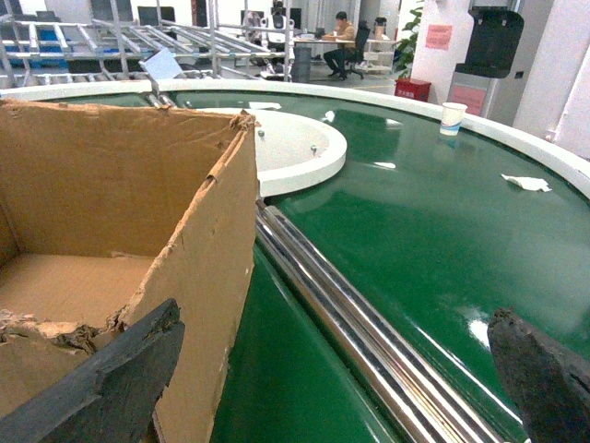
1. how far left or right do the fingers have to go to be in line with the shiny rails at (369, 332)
2.5 inches right
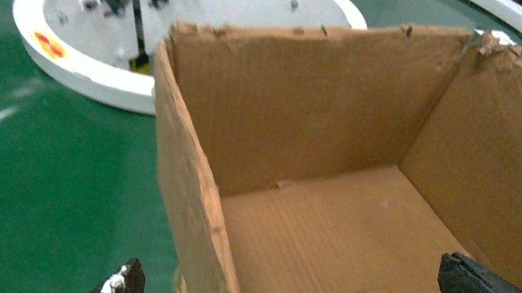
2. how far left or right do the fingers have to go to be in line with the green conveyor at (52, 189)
9.4 inches left
